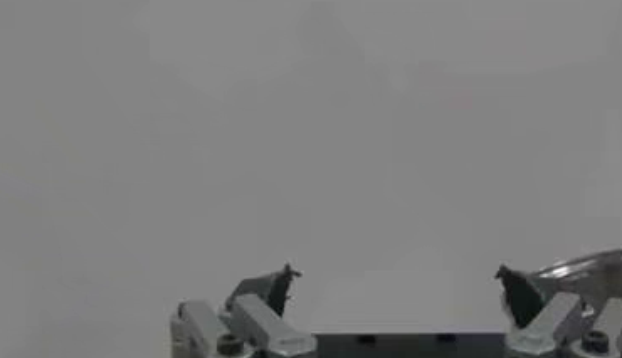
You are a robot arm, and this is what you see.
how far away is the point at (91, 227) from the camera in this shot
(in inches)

27.9 inches

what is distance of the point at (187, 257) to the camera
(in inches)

27.9 inches

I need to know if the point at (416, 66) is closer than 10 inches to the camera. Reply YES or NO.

NO

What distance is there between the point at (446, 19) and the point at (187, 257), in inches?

17.2 inches

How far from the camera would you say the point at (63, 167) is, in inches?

27.7 inches

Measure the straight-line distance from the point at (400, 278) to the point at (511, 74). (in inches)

11.6 inches

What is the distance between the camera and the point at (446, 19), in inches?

26.5 inches

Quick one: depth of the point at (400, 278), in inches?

27.7 inches

